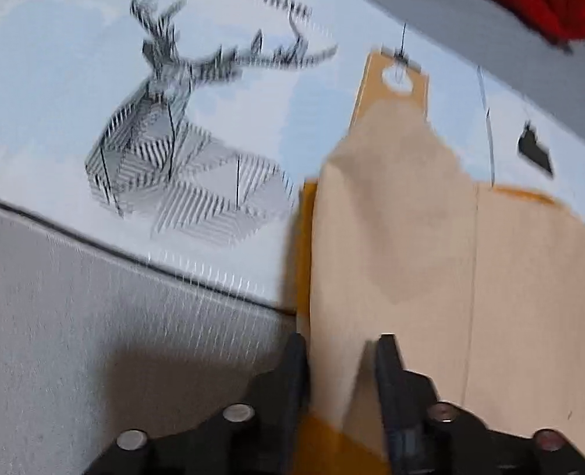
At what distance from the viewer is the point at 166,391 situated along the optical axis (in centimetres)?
14.8

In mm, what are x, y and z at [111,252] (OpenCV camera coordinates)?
(-92, 7, 165)

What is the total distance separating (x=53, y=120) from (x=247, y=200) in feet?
0.46

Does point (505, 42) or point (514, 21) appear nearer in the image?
point (505, 42)

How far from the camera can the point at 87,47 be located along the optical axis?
0.677ft

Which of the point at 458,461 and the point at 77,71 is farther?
the point at 77,71

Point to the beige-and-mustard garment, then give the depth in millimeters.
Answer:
[547, 299], 190 millimeters

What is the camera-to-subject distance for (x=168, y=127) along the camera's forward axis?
0.20 meters

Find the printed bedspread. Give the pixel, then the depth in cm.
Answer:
(53, 100), 18.5 cm

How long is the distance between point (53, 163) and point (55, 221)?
0.04 meters

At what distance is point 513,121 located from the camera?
30.2 cm

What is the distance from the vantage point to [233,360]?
0.531ft

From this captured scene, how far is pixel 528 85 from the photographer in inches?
13.73

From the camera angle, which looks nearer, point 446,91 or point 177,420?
point 177,420

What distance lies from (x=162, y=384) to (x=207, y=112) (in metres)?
0.15

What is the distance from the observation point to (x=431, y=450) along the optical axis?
0.06 m

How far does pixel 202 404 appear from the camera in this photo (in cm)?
15.0

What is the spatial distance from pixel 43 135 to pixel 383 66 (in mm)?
260

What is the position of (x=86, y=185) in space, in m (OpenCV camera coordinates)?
(-0.114, -0.029, 0.174)
